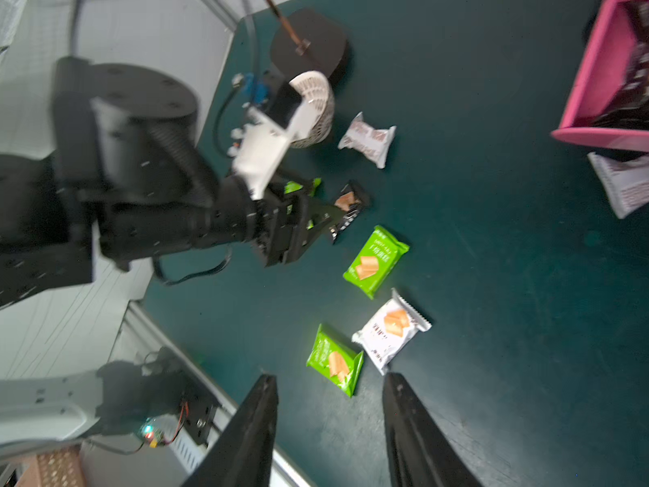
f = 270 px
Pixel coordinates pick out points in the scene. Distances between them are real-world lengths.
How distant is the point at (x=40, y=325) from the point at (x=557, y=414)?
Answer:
Close to 86.2 cm.
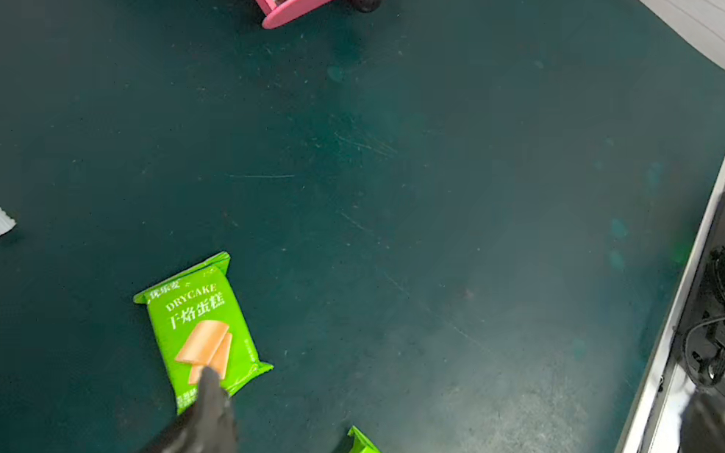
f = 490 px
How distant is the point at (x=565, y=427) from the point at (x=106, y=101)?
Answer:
Close to 37.5 cm.
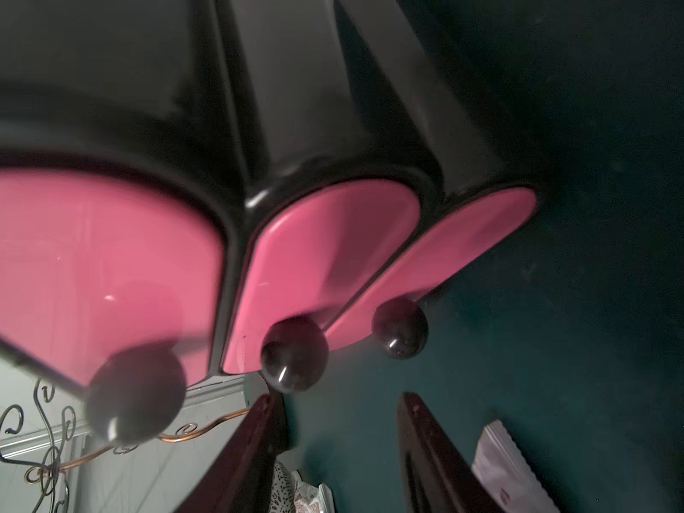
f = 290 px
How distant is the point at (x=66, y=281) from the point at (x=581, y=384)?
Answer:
Close to 17.6 cm.
